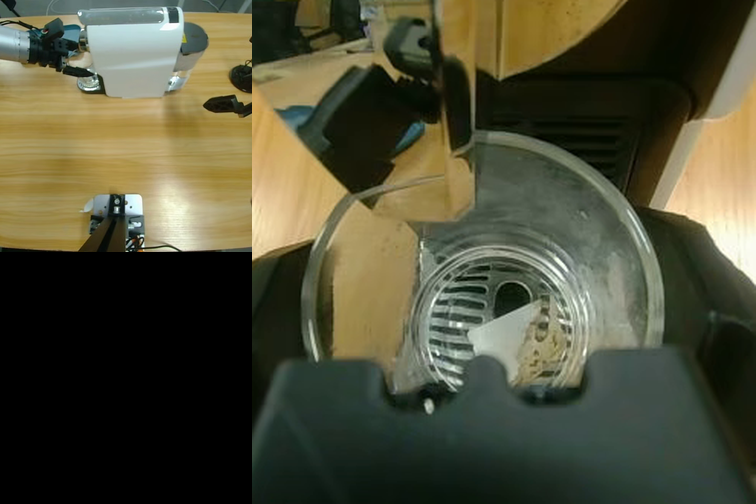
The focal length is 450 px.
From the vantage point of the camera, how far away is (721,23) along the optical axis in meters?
0.071

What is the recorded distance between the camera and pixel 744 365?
8.1 centimetres

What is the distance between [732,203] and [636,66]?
0.479 ft

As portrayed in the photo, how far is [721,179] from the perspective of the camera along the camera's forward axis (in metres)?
0.209

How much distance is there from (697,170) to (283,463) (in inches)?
8.18

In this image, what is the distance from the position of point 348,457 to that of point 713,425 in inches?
1.55

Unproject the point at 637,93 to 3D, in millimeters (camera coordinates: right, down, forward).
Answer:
(25, -30, 88)

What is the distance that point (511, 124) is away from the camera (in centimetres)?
10.0

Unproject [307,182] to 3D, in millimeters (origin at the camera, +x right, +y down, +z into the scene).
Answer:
(-105, -37, 239)

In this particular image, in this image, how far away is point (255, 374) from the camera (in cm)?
8.0

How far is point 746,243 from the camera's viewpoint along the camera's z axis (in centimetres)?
19.8

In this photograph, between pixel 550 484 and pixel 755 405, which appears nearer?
pixel 550 484

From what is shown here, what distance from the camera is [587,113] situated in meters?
0.095

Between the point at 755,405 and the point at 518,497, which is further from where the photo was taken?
the point at 755,405

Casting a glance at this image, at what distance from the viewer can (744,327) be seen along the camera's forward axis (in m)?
0.079

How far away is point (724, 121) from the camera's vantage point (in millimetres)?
218

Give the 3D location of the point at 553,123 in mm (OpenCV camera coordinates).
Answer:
(11, -28, 99)

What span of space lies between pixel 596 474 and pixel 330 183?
22.4 cm
